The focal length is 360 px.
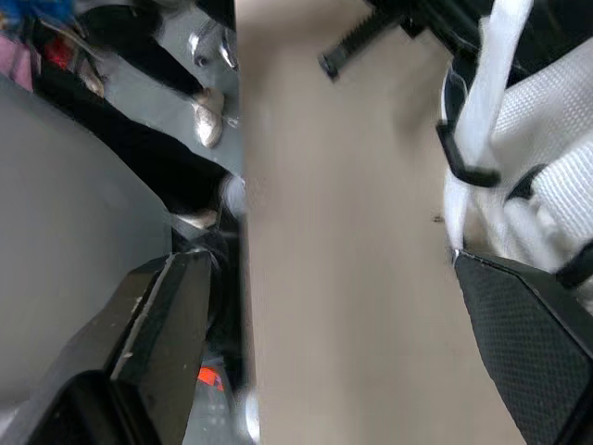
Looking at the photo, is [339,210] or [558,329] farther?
[339,210]

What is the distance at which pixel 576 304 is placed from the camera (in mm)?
66

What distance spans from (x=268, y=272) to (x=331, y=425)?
9.6cm

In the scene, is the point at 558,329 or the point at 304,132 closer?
the point at 558,329

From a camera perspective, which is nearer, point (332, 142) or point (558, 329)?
point (558, 329)

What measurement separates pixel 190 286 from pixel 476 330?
0.236 ft

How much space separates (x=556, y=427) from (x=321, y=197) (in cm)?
17.8

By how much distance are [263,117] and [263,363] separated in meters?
0.178

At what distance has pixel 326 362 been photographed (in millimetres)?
196

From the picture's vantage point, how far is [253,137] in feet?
0.923

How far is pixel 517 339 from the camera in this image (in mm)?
74

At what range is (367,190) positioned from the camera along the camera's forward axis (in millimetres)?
212

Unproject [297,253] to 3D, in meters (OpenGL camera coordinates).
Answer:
(0.000, -0.018, -0.228)

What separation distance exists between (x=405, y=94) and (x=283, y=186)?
0.316ft

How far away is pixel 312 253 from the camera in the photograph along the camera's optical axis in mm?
221

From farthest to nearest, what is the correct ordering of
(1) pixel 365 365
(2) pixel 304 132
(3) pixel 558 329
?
(2) pixel 304 132, (1) pixel 365 365, (3) pixel 558 329

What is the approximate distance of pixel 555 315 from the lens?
63 mm

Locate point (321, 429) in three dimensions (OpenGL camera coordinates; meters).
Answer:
(0.012, -0.107, -0.188)

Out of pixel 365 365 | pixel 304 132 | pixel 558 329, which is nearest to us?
pixel 558 329

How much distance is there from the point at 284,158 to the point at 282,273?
0.267ft

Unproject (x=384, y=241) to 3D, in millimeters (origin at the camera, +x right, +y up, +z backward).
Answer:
(47, -9, -196)

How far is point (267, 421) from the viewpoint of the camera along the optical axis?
0.680 feet

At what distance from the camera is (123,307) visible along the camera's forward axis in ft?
0.218
